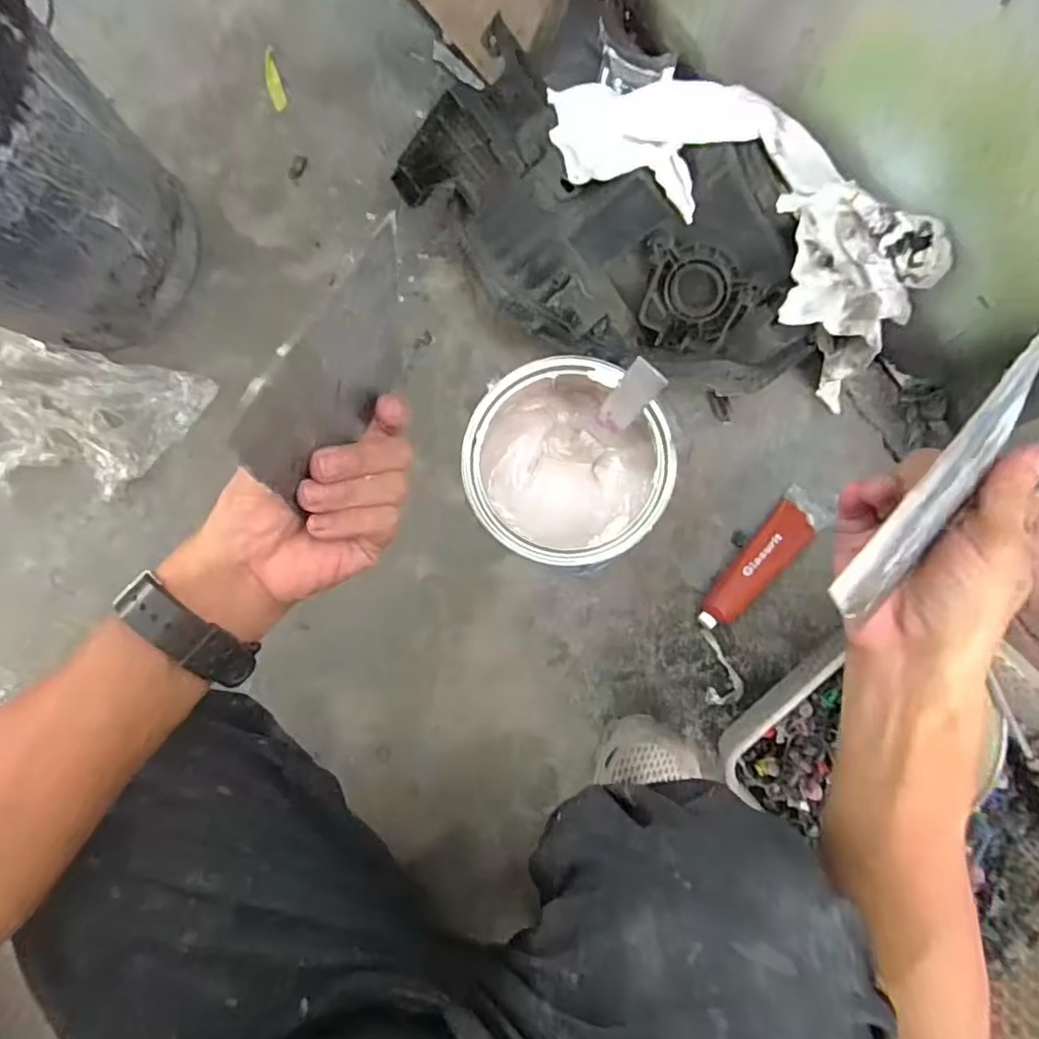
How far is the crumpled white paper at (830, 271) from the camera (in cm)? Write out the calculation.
Edge pixels: (547, 90), (864, 365)
True span ≈ 40.0 cm
Span in the image = √((864 − 547)² + (365 − 90)²) = 420 px
Focal length ≈ 600 px
Depth = focal length × true span ÷ span in the image = 600 × 40.0 ÷ 420 = 57.1 cm
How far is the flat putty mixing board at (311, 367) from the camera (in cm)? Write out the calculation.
Edge pixels: (398, 258), (237, 456)
True span ≈ 12.5 cm
Span in the image = √((398 − 237)² + (456 − 258)²) = 255 px
Depth = focal length × true span ÷ span in the image = 600 × 12.5 ÷ 255 = 29.4 cm
